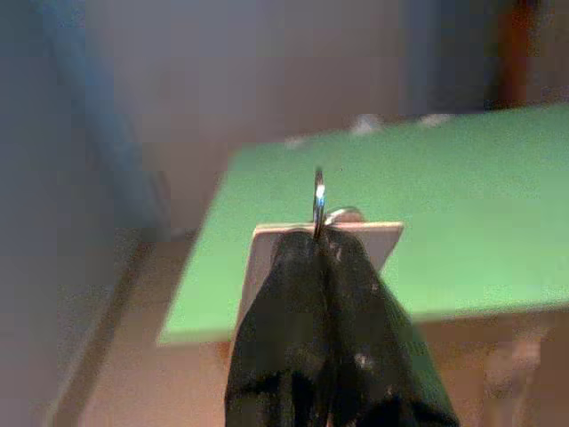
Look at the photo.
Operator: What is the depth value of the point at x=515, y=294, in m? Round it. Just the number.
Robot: 0.29
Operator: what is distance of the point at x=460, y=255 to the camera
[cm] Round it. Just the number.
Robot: 33
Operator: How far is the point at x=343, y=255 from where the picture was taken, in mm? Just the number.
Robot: 78
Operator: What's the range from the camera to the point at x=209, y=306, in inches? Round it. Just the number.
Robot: 13
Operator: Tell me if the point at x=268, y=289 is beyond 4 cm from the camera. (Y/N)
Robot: Y.
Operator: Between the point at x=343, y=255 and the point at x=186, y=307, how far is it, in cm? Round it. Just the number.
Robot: 28
